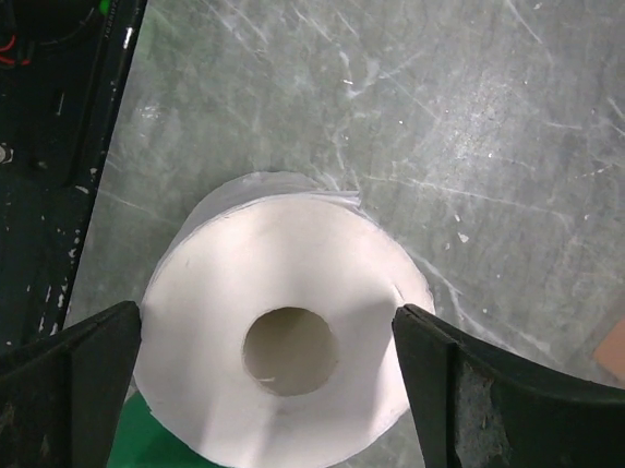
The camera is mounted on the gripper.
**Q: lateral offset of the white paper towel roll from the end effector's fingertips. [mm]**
About 3 millimeters to the left, I think.

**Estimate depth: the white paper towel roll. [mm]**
157 millimeters or so.

